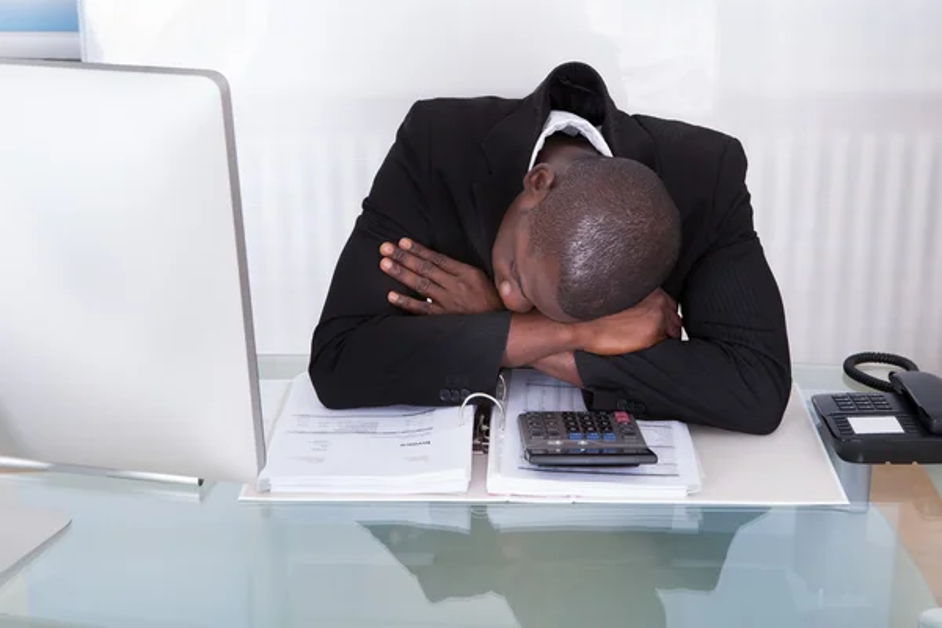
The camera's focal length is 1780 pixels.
| the open binder @ (x=716, y=456) span | 0.59 meters |
| width (the suit sleeve @ (x=377, y=327)) | 0.21 meters |
| sensor-to-document @ (x=366, y=448) distance | 1.86 meters |
